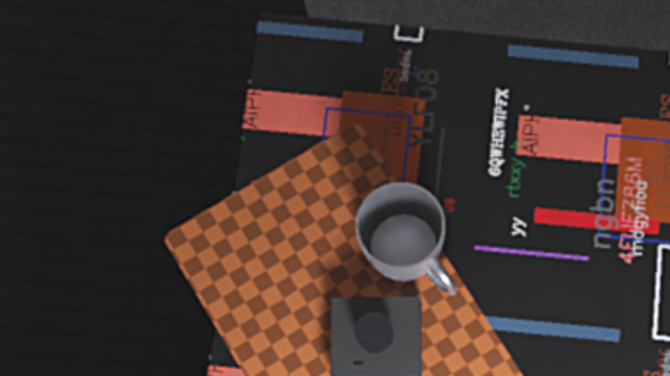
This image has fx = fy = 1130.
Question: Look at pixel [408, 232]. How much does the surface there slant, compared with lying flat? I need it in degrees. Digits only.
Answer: 0

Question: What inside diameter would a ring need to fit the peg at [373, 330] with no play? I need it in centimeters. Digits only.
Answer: 3.6

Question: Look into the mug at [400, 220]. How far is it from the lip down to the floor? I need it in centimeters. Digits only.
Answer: 8.8

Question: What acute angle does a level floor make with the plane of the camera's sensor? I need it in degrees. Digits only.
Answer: 17

